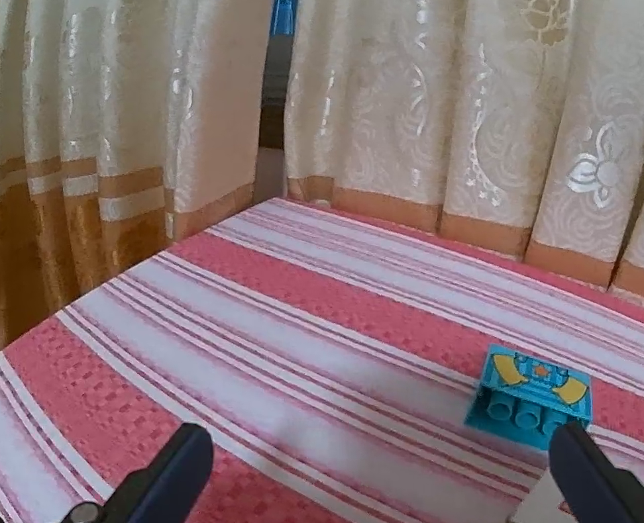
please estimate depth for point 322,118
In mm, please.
430
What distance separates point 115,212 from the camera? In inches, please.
20.4
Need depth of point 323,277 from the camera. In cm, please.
32.1
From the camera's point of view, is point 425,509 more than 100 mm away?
Yes
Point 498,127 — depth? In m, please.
0.340
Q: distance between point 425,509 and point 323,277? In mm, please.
203
